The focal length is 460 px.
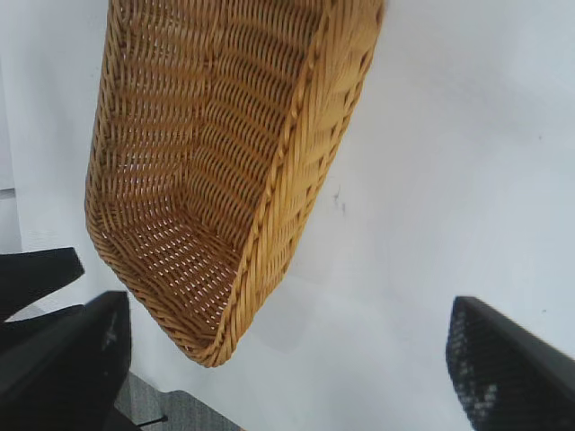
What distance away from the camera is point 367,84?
0.29m

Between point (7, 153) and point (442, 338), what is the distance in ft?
1.91

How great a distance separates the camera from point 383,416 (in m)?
0.31

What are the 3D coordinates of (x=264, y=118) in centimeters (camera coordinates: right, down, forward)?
(-1.9, -6.4, 33.5)

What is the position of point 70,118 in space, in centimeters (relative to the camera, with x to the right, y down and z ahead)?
(-24.0, -9.6, 50.8)

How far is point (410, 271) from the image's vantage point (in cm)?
28.9

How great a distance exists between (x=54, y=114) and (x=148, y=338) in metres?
0.28

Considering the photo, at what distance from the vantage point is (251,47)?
1.097ft

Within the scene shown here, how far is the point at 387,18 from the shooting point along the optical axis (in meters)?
0.28

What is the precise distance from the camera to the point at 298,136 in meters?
0.22

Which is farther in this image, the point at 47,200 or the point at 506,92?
the point at 47,200

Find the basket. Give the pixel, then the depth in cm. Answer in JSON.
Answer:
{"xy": [300, 134], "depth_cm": 21.6}

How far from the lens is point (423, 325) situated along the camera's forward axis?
0.29 metres

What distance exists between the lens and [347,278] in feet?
1.04

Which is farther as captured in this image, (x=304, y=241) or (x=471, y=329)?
(x=304, y=241)

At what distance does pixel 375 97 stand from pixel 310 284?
0.14 meters

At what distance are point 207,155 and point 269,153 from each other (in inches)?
2.56

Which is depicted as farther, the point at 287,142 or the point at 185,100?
the point at 185,100
